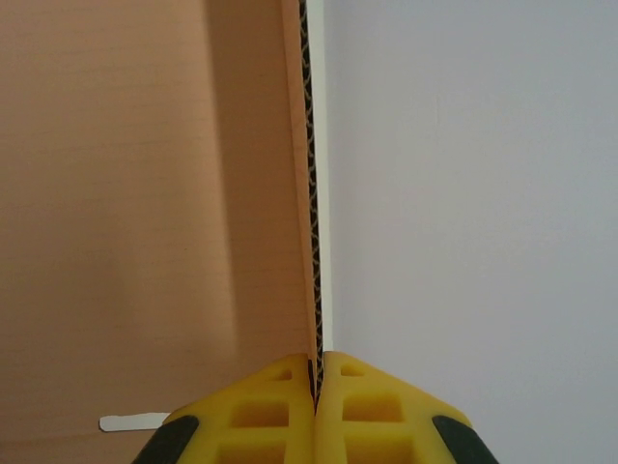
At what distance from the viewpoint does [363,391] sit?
0.233 ft

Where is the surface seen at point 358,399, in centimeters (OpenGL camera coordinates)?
(0.9, -3.1, -7.0)

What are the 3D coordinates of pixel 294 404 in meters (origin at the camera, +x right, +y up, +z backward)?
(-0.003, -0.031, -0.068)

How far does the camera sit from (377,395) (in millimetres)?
71

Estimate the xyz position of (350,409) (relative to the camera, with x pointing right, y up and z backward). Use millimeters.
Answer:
(7, -34, -71)

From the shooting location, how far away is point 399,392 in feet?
0.235

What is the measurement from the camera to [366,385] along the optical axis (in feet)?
0.243

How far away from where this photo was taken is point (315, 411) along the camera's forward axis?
0.215ft

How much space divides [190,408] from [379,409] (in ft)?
0.113

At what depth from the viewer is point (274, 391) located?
2.83 inches

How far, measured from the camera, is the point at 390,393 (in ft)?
0.230

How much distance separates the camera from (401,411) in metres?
0.065

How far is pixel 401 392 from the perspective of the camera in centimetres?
7.2
